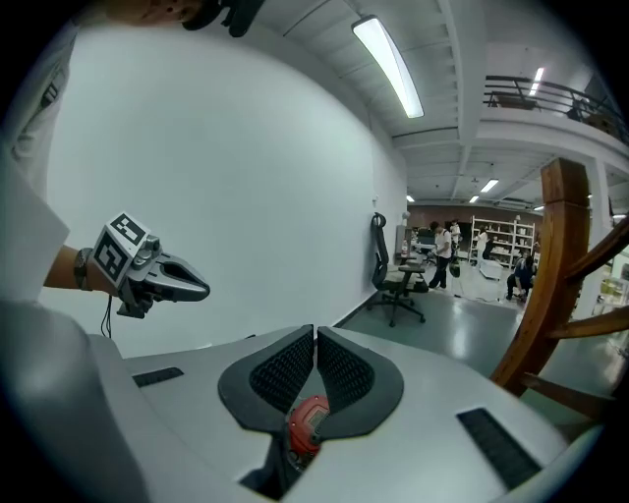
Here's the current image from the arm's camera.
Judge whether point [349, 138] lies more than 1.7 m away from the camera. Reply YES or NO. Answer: NO
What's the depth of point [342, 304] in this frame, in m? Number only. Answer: 1.367
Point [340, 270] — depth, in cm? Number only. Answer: 125.8
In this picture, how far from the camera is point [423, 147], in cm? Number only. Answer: 212.6
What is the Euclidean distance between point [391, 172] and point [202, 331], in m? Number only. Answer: 2.754
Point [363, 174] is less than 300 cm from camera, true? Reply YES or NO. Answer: YES
